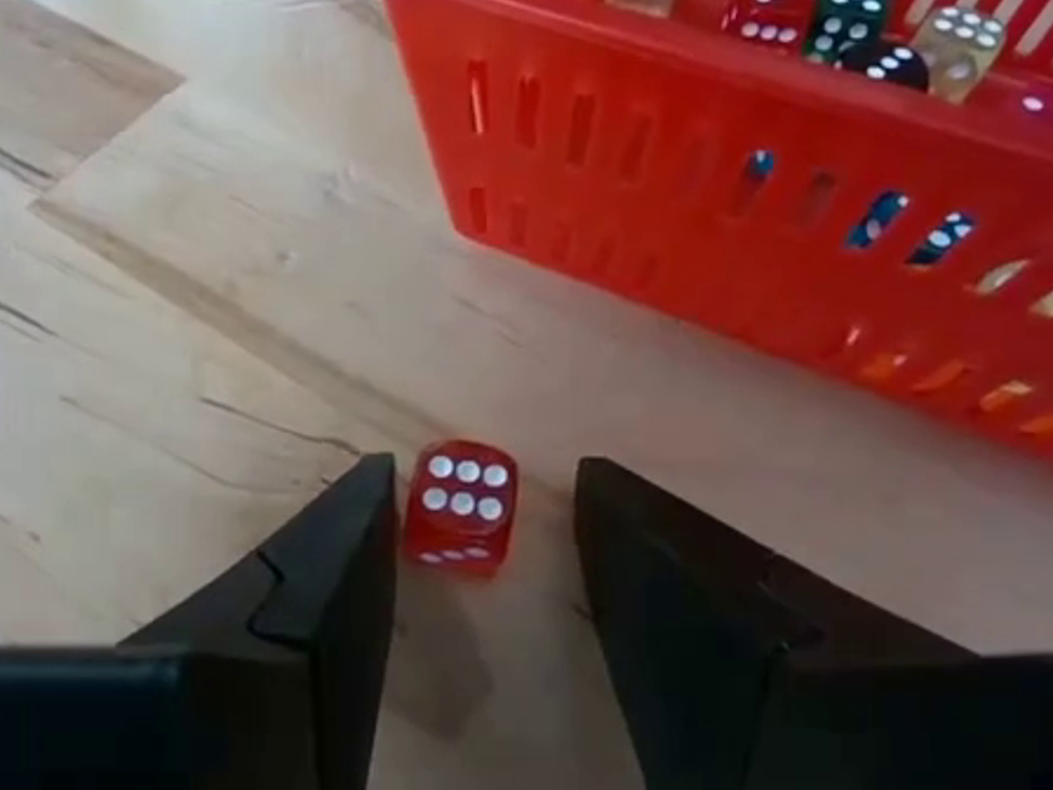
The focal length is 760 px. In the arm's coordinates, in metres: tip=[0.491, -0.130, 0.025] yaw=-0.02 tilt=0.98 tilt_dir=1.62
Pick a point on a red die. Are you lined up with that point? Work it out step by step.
Red die: pixel (464, 509)
Spot straight below the gripper: (491, 505)
Offset right in the picture ≈ -0.003 m
Offset up in the picture ≈ -0.005 m
Picture right, in the arm's axes = (cos(yaw), sin(yaw)) = (cos(-0.02), sin(-0.02)) = (1.000, -0.020)
Picture up, in the arm's axes = (-sin(yaw), cos(yaw)) = (0.020, 1.000)
Move = offset right * picture right + offset up * picture up = -0.003 * (1.000, -0.020) + (-0.005) * (0.020, 1.000) = (-0.003, -0.005) m
Target = tip + move = (0.491, -0.130) + (-0.003, -0.005) = (0.488, -0.135) m
Length of the move = sqrt((-0.003)^2 + (-0.005)^2) = 0.006 m
Lined up (within 0.02 m)? 0.006 < 0.02, so yes
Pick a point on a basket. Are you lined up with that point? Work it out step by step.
Basket: pixel (652, 144)
Spot straight below the gripper: (491, 505)
Offset right in the picture ≈ 0.022 m
Offset up in the picture ≈ 0.026 m
Picture right, in the arm's axes = (cos(yaw), sin(yaw)) = (cos(-0.02), sin(-0.02)) = (1.000, -0.020)
Picture up, in the arm's axes = (-sin(yaw), cos(yaw)) = (0.020, 1.000)
Move = offset right * picture right + offset up * picture up = 0.022 * (1.000, -0.020) + 0.026 * (0.020, 1.000) = (0.023, 0.026) m
Target = tip + move = (0.491, -0.130) + (0.023, 0.026) = (0.514, -0.104) m
Length of the move = sqrt(0.023^2 + 0.026^2) = 0.035 m
Lined up (within 0.02 m)? 0.035 >= 0.02, so no
